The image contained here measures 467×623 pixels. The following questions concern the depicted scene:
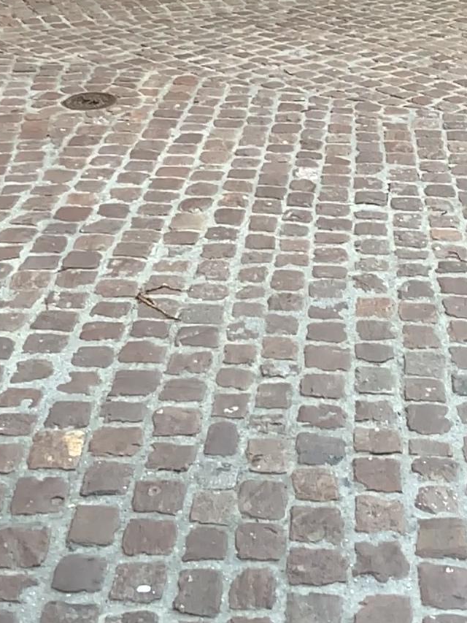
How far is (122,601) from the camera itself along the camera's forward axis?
6.68 feet

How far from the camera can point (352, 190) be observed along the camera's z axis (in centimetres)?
345

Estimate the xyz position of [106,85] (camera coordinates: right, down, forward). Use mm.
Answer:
(-482, -845, 4341)

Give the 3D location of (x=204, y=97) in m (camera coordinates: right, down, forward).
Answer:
(-0.11, -0.78, 4.22)

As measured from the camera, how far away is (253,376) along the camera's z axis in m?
2.59

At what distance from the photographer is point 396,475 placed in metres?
2.29

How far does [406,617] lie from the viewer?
198 cm

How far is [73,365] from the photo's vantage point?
8.61ft

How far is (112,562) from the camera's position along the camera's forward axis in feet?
6.92

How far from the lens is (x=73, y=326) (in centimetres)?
276

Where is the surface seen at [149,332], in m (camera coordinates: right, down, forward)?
(-0.19, 0.05, 2.74)

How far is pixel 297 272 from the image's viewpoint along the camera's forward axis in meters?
3.00
